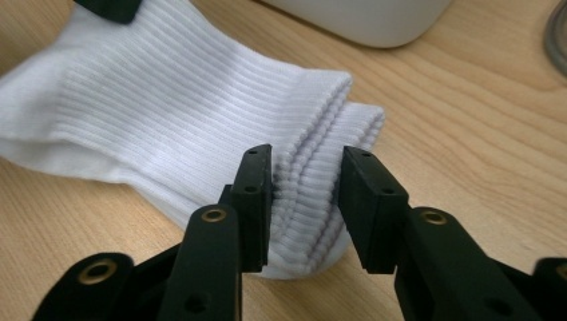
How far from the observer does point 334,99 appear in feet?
0.378

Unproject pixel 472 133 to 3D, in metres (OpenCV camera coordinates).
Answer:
(0.090, -0.013, 0.137)

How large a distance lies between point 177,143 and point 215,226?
0.183 feet

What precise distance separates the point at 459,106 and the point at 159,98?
0.138 meters

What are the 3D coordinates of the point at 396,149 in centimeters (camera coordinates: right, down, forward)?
(5.3, -0.5, 13.7)

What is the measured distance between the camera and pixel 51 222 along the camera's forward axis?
131 millimetres

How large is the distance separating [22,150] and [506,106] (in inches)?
8.01

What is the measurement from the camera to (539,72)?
149 millimetres

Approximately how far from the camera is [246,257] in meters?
0.075

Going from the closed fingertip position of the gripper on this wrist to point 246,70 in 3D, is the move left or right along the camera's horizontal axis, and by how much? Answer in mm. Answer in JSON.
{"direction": "left", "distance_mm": 25}

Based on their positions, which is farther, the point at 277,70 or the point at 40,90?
the point at 277,70

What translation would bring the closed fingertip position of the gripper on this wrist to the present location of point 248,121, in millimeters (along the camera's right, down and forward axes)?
(-23, -22, 2)

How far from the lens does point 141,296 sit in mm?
56

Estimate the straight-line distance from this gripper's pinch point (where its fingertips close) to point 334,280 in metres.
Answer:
0.042

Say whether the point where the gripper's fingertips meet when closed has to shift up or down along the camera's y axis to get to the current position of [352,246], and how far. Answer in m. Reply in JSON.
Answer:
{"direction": "down", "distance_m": 0.025}

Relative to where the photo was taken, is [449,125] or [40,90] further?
[449,125]

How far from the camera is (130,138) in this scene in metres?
0.103

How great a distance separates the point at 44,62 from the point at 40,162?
37 mm

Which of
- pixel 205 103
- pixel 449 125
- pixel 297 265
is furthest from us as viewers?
pixel 449 125

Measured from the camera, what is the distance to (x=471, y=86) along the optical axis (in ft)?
0.488

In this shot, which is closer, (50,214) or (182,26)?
(182,26)

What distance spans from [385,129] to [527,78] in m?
0.080

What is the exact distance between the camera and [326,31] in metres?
0.172

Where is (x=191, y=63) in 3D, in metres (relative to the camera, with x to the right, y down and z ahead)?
(-0.035, -0.037, 0.110)

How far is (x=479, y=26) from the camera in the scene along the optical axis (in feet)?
0.544

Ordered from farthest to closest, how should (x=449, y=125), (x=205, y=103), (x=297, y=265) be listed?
1. (x=449, y=125)
2. (x=205, y=103)
3. (x=297, y=265)

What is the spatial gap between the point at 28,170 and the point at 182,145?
0.097 meters
